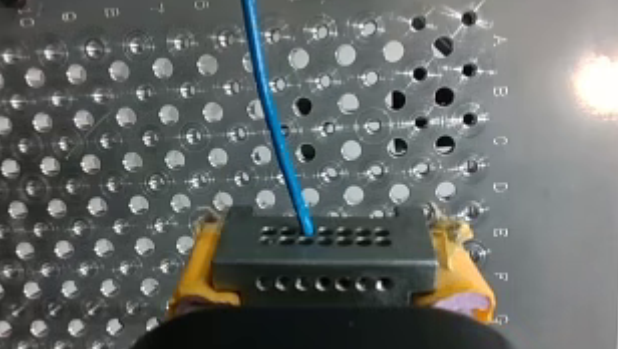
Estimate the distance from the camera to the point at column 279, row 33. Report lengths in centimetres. Around 26.7 cm.
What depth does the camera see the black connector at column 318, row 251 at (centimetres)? Around 11.5 cm.
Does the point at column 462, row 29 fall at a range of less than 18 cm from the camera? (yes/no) No.
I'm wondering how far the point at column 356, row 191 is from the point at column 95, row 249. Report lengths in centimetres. Around 12.8 cm.
